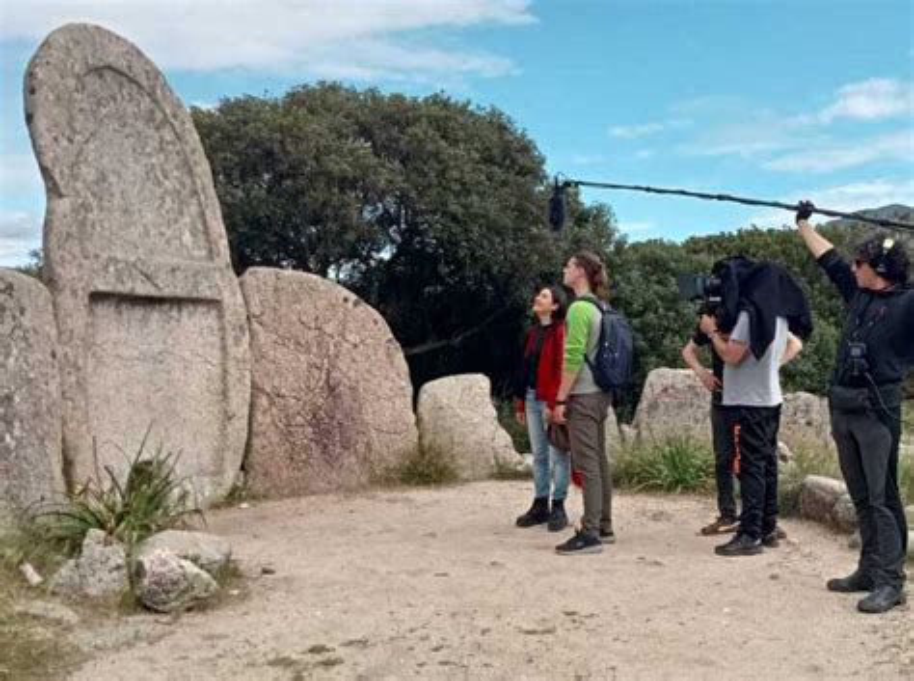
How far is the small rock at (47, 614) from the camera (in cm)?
543.8
